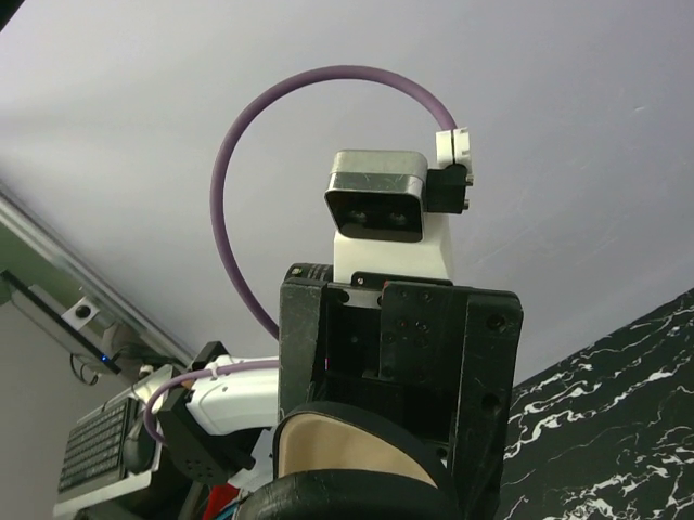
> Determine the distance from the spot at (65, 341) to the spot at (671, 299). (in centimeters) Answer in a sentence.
The direct distance between the spot at (65, 341) and the spot at (671, 299) works out to 71.2 centimeters.
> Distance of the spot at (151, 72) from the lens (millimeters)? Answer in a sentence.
Along the camera's viewing axis, the spot at (151, 72) is 510 millimeters out.
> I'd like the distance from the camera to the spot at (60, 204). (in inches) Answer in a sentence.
From the lens, the spot at (60, 204) is about 22.3 inches away.
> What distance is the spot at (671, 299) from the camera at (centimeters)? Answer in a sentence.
The spot at (671, 299) has a depth from the camera of 49.9 centimeters.
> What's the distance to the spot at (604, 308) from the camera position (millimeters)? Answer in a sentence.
In camera coordinates, the spot at (604, 308) has a depth of 545 millimeters.
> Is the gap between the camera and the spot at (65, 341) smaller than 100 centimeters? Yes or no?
yes
